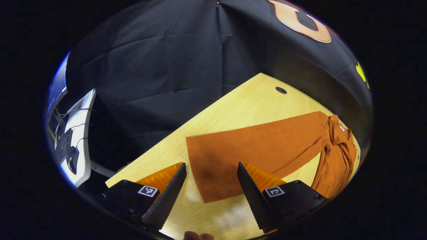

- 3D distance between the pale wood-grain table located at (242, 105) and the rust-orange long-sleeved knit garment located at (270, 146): 13.7 cm
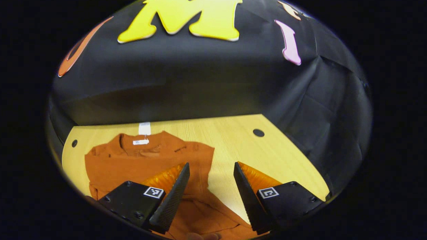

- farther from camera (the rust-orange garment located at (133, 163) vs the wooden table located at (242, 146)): the wooden table
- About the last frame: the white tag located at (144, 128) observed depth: 38.9 cm
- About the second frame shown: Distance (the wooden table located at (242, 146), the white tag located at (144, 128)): 40.2 cm
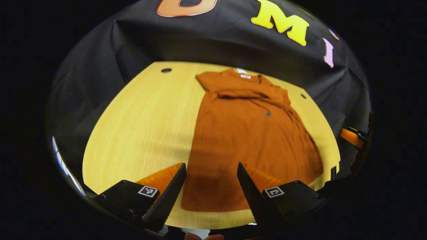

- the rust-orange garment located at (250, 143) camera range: 23.4 cm
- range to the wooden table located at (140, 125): 22.6 cm
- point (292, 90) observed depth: 51.5 cm
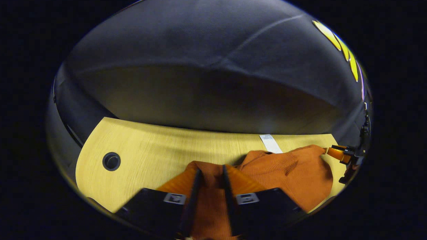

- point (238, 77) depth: 12.8 cm
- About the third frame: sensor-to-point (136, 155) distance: 17.7 cm
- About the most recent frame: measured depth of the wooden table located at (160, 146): 18.5 cm
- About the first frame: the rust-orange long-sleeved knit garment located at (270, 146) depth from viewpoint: 18.2 cm
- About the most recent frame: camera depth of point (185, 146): 19.5 cm
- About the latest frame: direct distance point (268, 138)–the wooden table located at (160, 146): 24.5 cm
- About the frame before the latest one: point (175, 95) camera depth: 31.4 cm
